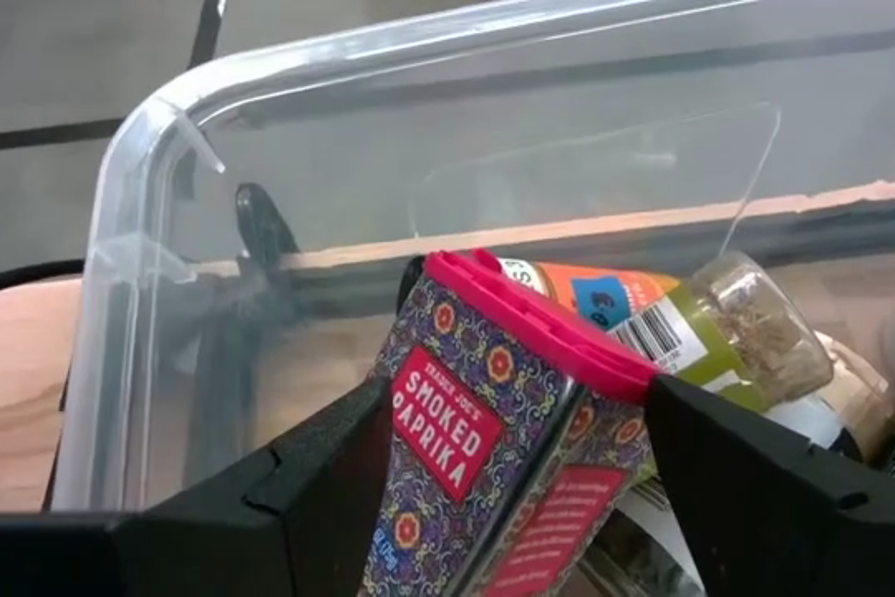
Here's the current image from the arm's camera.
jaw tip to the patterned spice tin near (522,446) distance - 1.2 centimetres
